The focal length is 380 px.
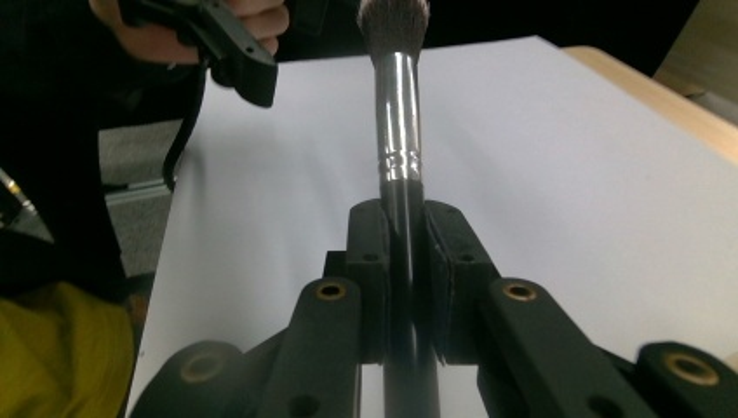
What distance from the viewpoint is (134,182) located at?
1.388 meters

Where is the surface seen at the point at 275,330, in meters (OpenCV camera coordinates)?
(-0.057, 0.076, 0.233)

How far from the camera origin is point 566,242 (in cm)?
27.9

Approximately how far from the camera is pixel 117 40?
24.8cm

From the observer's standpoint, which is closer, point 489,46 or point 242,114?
point 242,114

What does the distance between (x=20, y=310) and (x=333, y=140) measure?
301mm

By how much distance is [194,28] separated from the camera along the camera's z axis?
0.150m

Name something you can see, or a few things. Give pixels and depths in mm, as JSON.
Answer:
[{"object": "brush", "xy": [397, 112], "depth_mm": 97}]

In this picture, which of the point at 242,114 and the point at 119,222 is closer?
the point at 242,114

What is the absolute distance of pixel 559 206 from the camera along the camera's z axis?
306 mm

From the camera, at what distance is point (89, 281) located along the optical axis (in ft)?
1.266

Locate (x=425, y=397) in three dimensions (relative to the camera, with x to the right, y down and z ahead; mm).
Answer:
(12, 41, 81)

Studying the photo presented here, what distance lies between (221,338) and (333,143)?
21.4 cm

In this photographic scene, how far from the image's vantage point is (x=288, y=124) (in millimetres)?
405

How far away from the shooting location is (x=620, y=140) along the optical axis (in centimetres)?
37.3

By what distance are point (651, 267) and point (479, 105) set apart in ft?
0.784

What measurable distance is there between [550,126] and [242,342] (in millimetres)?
354

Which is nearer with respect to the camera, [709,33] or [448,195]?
[448,195]
